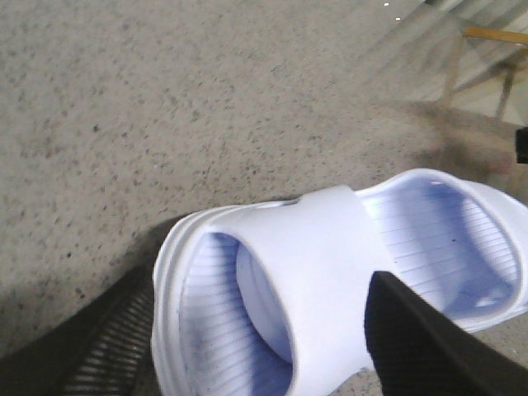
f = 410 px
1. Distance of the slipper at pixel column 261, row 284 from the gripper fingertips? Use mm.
I'd put it at 61 millimeters.
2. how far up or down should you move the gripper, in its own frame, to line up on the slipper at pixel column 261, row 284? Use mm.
Move 32 millimeters down.
